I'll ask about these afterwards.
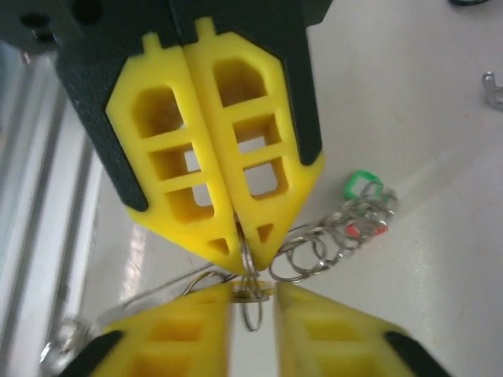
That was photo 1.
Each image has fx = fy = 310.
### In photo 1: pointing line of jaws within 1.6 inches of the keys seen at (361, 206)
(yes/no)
no

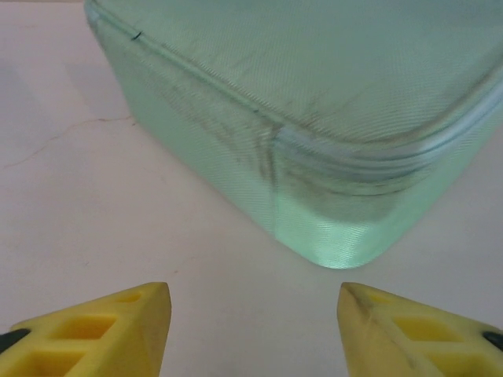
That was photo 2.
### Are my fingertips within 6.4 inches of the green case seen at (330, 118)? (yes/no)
yes

